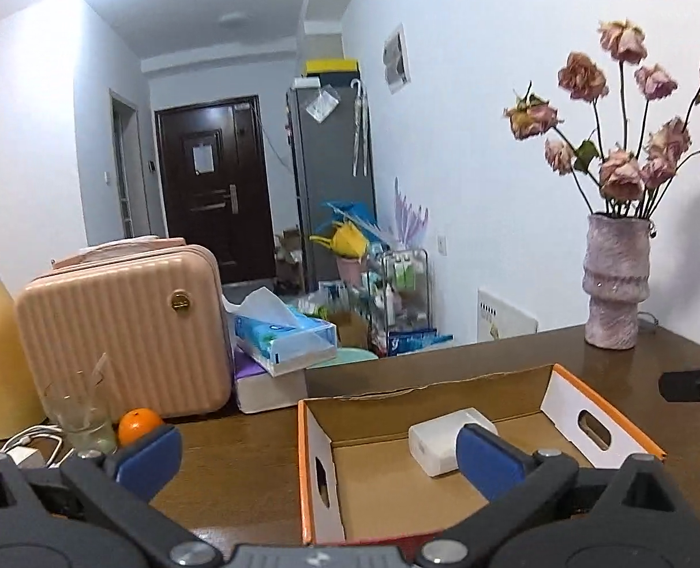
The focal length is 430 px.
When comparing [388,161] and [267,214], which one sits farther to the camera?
[267,214]

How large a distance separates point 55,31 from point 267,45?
2516mm

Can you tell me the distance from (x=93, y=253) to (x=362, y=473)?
48.9 cm

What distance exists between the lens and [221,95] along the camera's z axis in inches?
172.39

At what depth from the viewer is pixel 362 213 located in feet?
9.268

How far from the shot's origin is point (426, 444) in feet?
1.408

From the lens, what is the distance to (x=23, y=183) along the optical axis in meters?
2.175

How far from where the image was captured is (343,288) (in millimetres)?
3031

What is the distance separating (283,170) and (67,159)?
2.722 m

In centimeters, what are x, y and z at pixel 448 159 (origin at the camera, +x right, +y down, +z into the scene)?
(44.8, -56.9, 187.6)

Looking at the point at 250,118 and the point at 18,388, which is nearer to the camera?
the point at 18,388

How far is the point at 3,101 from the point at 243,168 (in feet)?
9.342

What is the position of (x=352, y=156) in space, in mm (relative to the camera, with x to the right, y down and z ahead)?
(29, -947, 3111)

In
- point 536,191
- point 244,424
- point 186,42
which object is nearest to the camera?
point 244,424

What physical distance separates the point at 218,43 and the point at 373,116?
231.8cm

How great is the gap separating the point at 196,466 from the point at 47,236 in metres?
2.590

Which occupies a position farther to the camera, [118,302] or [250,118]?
[250,118]

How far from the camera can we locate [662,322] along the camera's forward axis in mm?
778

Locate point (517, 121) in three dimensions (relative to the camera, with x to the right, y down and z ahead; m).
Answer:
(0.221, -0.215, 0.509)

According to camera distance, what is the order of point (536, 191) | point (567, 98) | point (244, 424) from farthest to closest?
point (536, 191) → point (567, 98) → point (244, 424)

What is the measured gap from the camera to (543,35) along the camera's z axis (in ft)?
3.370

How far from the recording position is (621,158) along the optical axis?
491 millimetres

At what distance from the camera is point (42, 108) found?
2117mm
